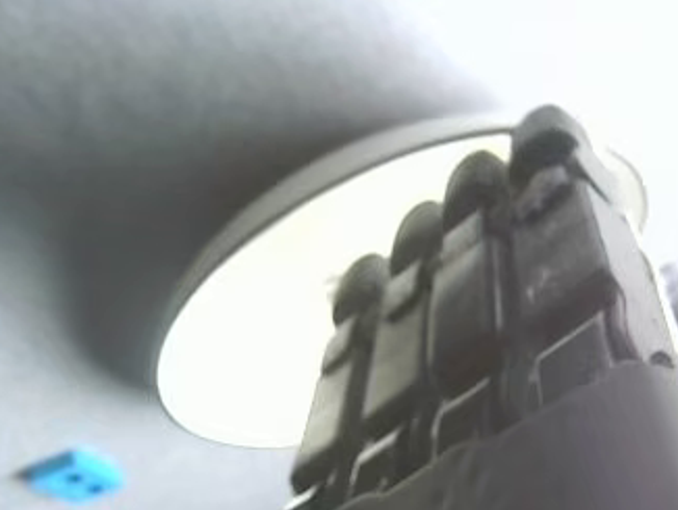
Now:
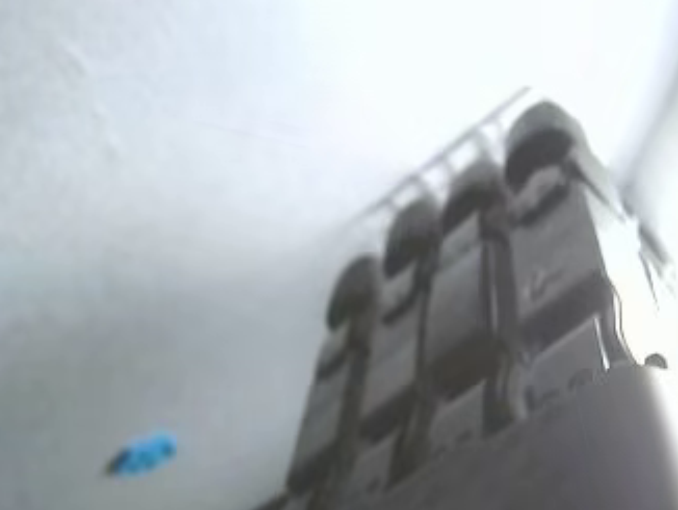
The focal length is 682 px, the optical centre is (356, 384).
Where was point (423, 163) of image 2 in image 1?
out of view
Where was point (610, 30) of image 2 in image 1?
out of view
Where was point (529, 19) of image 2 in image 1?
out of view
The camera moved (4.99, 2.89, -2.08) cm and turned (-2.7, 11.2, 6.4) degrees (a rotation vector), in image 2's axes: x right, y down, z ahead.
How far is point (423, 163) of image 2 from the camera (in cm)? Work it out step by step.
Match in image 1: out of view, so can't triangulate
Depth by eye: about 39.9 cm
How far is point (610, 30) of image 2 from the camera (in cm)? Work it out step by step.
Match in image 1: out of view, so can't triangulate
Depth by eye: about 38.9 cm
